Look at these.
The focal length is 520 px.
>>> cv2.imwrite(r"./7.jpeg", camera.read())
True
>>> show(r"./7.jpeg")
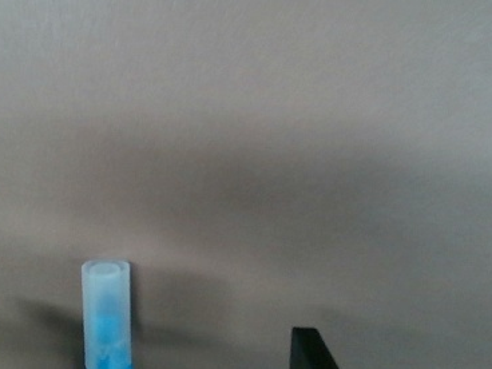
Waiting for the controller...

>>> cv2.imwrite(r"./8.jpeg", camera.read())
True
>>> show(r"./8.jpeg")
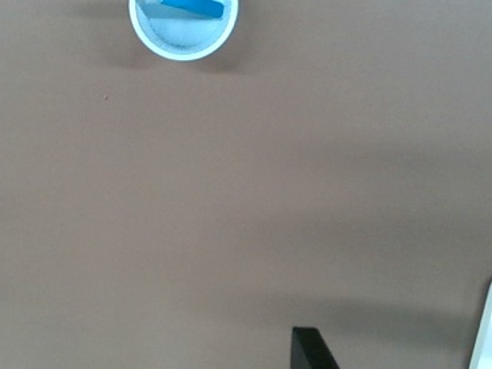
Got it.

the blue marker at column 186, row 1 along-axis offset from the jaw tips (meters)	0.311
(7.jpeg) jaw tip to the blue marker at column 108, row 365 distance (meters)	0.015
